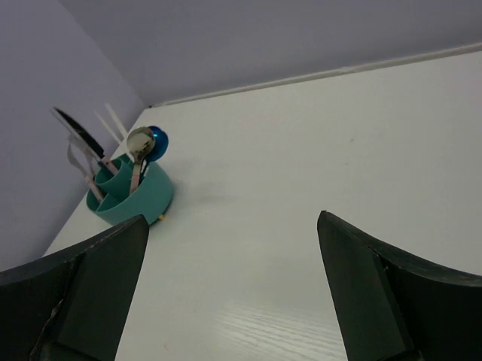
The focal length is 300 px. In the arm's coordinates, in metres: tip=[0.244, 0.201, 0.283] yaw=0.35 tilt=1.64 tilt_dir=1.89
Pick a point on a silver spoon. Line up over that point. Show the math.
Silver spoon: pixel (141, 141)
Where the gripper would land: (341, 352)
Offset right in the picture ≈ -0.220 m
Offset up in the picture ≈ 0.296 m
Picture right, in the arm's axes = (cos(yaw), sin(yaw)) = (cos(0.35), sin(0.35)) = (0.939, 0.343)
Picture up, in the arm's axes = (-sin(yaw), cos(yaw)) = (-0.343, 0.939)
Move = offset right × picture right + offset up × picture up = -0.220 × (0.939, 0.343) + 0.296 × (-0.343, 0.939) = (-0.308, 0.202) m
Goal = tip + move = (0.244, 0.201) + (-0.308, 0.202) = (-0.064, 0.403) m
Length of the move = √((-0.308)² + 0.202²) = 0.368 m
Lined up already (within 0.02 m)? 0.368 ≥ 0.02, so no
